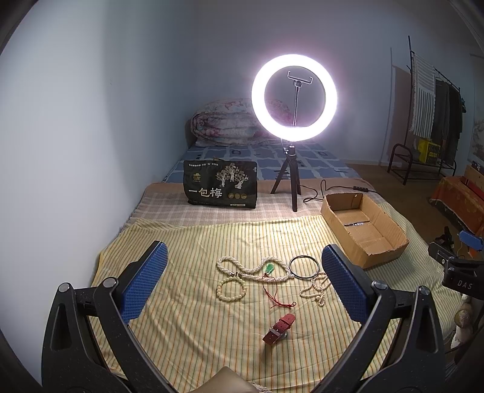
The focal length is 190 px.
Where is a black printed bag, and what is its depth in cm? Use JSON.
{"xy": [220, 187], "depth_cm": 57.5}
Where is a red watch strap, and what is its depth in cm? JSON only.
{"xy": [279, 329], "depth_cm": 21.7}
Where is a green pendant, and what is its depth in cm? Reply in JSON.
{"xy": [269, 267], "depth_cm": 38.1}
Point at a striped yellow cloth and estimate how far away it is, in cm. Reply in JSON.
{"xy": [188, 317], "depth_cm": 27.2}
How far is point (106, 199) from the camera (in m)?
0.42
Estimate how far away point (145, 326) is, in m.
0.24
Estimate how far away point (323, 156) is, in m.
1.12
